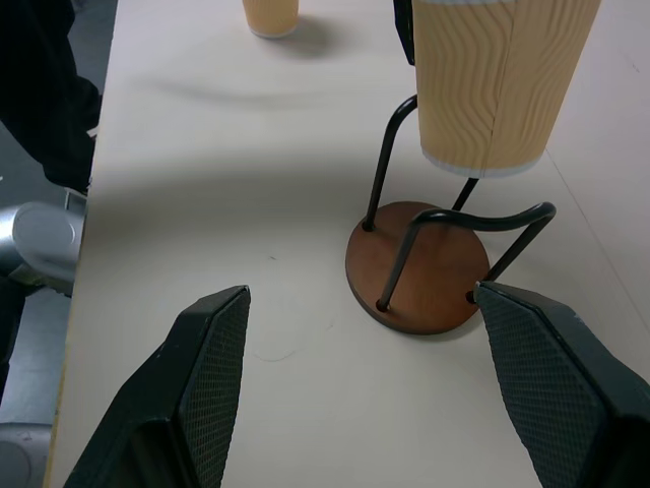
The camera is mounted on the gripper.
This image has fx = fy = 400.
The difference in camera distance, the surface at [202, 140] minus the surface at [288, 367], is 3.6 inches.
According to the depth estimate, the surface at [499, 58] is 5.7 inches from the camera.
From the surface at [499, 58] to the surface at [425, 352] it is 7.0 inches.
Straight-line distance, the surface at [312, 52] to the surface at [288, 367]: 12.2 inches.
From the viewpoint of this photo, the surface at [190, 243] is 11.4 inches away.
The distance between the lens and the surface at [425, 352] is 10.1 inches.
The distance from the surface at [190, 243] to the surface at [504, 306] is 9.5 inches.
